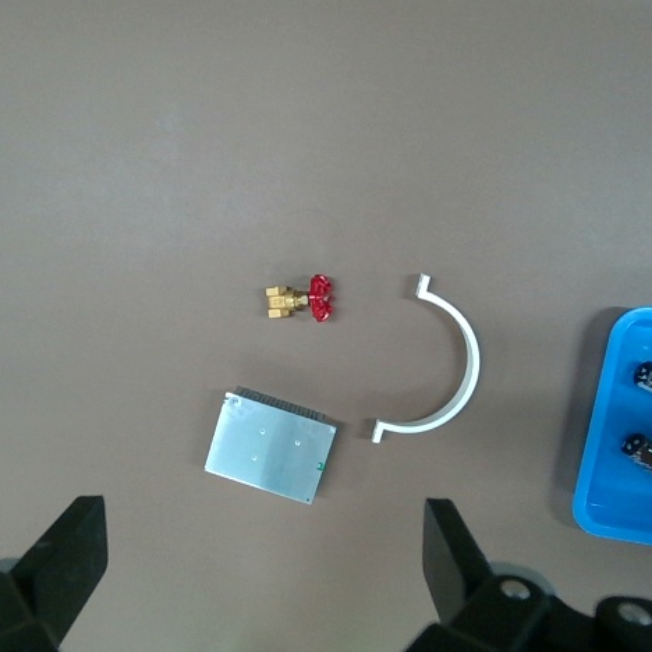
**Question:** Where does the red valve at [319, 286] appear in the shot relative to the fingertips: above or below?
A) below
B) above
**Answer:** B

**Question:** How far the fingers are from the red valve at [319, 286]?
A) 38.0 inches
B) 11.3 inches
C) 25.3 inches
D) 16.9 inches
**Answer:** D

